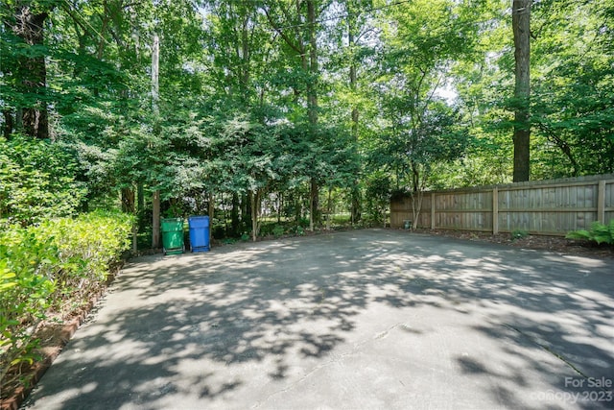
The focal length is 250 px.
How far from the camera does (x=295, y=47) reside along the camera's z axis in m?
11.8

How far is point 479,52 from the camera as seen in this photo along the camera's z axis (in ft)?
31.4

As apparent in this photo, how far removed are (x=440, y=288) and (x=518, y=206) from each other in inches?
228

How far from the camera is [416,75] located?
970cm

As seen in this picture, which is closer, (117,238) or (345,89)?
(117,238)

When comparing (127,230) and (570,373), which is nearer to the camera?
(570,373)

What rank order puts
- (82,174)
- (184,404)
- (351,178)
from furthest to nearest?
(351,178)
(82,174)
(184,404)

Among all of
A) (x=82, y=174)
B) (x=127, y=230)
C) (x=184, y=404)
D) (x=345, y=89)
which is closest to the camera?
(x=184, y=404)

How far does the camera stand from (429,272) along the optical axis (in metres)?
4.05

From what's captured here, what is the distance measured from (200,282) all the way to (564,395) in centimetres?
398

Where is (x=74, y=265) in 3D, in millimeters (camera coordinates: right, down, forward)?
(-1910, 496, 2025)

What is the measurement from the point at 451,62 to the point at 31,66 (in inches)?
538

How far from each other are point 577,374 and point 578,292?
202cm

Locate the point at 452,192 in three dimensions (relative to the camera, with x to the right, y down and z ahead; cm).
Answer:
(530, -45, 900)

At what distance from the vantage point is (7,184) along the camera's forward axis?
3330 mm

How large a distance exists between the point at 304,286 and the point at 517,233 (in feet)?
21.6

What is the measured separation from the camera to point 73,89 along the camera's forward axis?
661 cm

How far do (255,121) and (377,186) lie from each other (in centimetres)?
590

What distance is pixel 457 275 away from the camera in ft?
12.7

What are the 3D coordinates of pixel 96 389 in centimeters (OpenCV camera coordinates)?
(-141, 124, 166)

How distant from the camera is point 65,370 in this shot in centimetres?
186

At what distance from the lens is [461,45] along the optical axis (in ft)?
29.1
